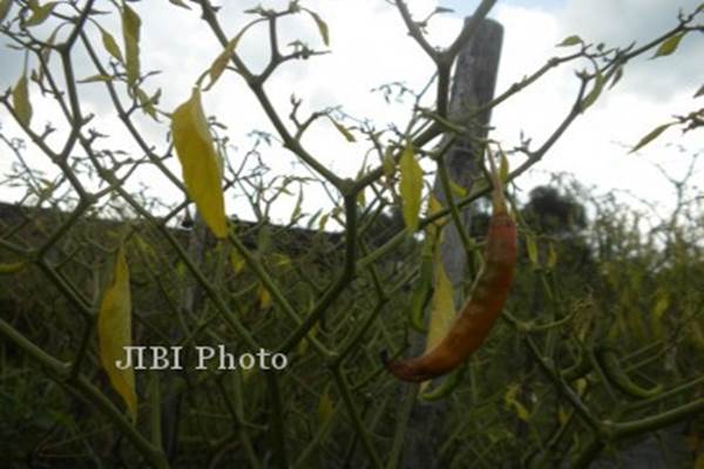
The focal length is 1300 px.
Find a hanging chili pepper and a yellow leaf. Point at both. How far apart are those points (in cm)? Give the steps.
Hanging chili pepper: pixel (474, 304), depth ≈ 49.7 cm
Yellow leaf: pixel (117, 332), depth ≈ 57.5 cm
Difference in the image plane ≈ 15.2 cm
Depth difference = 57.5 - 49.7 = 7.8 cm
Straight-line distance = √(difference in the image plane² + depth difference²) = √(15.2² + 7.8²) = 17.1 cm
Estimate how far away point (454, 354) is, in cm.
49.5
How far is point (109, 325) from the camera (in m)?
0.577
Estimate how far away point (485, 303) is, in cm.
49.7
